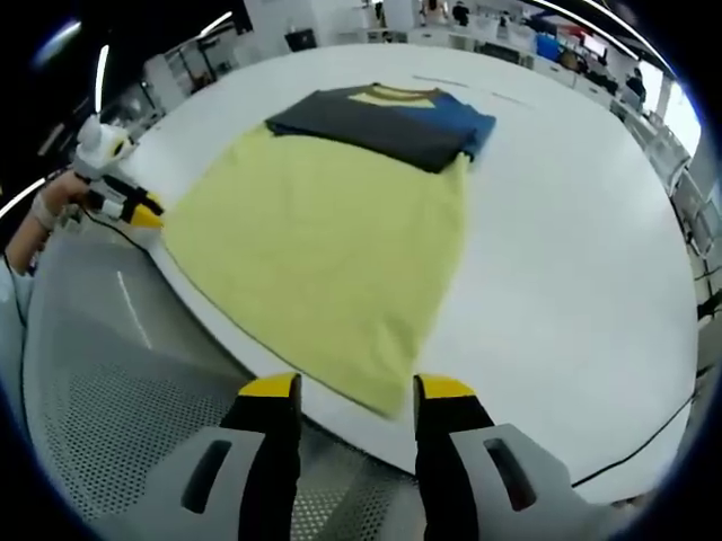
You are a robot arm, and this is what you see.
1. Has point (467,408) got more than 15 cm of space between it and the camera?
No
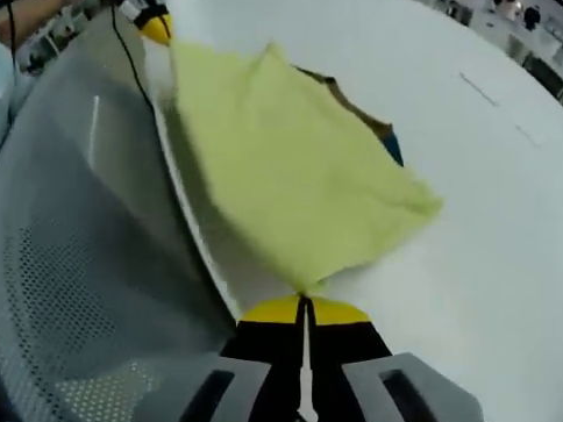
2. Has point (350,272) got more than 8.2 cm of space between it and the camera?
Yes
